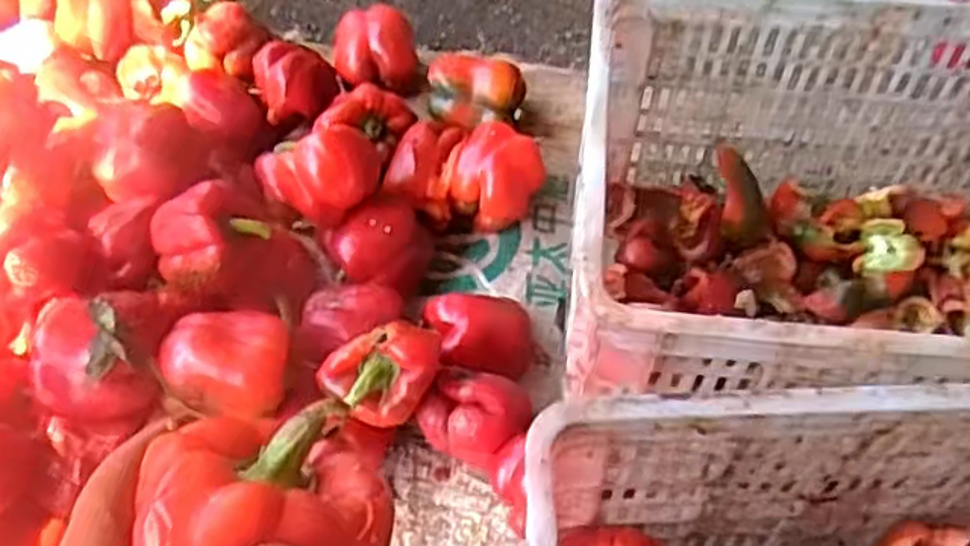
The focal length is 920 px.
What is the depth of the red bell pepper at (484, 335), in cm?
86.1
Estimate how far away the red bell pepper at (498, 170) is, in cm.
97.5
